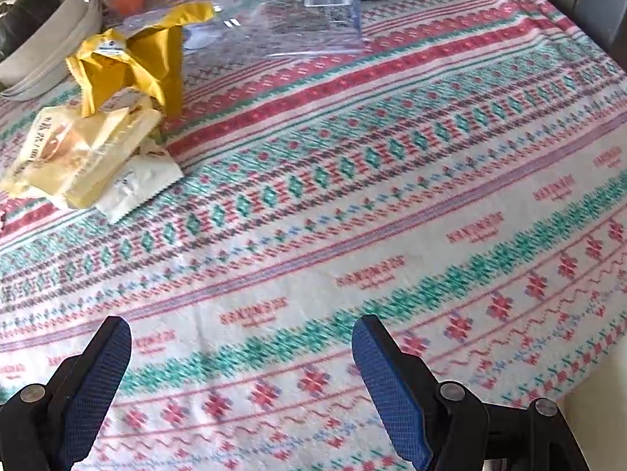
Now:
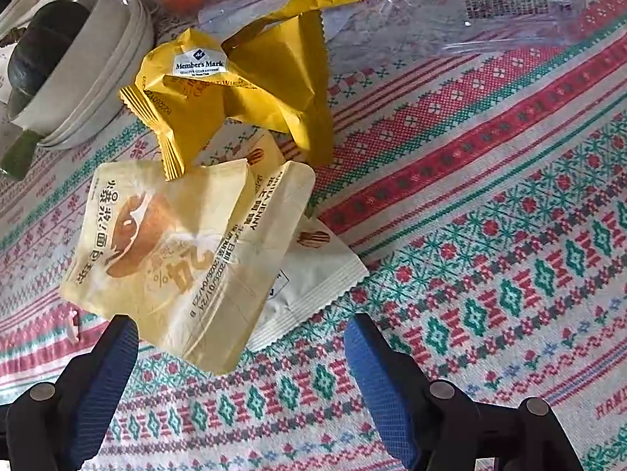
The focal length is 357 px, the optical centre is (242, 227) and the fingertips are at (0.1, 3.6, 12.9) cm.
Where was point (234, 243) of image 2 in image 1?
[107, 145]
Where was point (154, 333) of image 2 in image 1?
[54, 190]
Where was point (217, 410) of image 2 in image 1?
[82, 265]
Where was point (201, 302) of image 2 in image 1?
[82, 172]
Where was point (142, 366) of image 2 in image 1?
[42, 242]
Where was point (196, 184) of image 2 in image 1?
[98, 120]
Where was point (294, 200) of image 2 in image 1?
[145, 128]
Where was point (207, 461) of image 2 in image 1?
[69, 303]
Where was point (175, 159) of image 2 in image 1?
[89, 104]
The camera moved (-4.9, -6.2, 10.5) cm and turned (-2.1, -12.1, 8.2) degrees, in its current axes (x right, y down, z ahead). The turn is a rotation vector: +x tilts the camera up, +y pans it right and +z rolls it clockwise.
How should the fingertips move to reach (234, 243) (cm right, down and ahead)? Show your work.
Match in image 1: (107, 145)
Lens distortion: small
With the camera's turn undone = (107, 145) rotated by (2.1, 12.1, -8.2) degrees = (176, 150)
Parallax in y = 150 − 243 = -93 px
Pixels from centre = 150 − 227 = -77 px
Depth = (focal length × move down − pixels from centre × move ahead) / parallax = (357 × (-6.2) − (-77) × 10.5) / (-93) = (-2213.4 − (-808.5)) / (-93) = -1404.9 / (-93) = 15.1 cm
Right of the camera = (x − centre x) × depth / focal length = (234 − 242) × 15.1 / 357 = -0.3 cm
Down from the camera = (y − centre y) × depth / focal length = (243 − 227) × 15.1 / 357 = 0.7 cm
From the fingertips = (right, down, depth) − fingertips = (-0.3, 0.7, 15.1) − (0.1, 3.6, 12.9) = (-0.4, -2.9, 2.2) cm
Would the fingertips close on that exact spot? no
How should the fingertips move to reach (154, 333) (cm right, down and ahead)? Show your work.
Match in image 1: (54, 190)
Lens distortion: large, but it mostly cancels out here
With the camera's turn undone = (54, 190) rotated by (2.1, 12.1, -8.2) degrees = (137, 200)
Parallax in y = 200 − 333 = -133 px
Pixels from centre = 200 − 227 = -27 px
Depth = (focal length × move down − pixels from centre × move ahead) / parallax = (357 × (-6.2) − (-27) × 10.5) / (-133) = (-2213.4 − (-283.5)) / (-133) = -1929.9 / (-133) = 14.5 cm
Right of the camera ≈ -3.8 cm
Down from the camera ≈ 4.5 cm
From the fingertips = (right, down, depth) − fingertips = (-3.8, 4.5, 14.5) − (0.1, 3.6, 12.9) = (-3.9, 0.9, 1.6) cm
Would the fingertips close on that exact spot? maybe
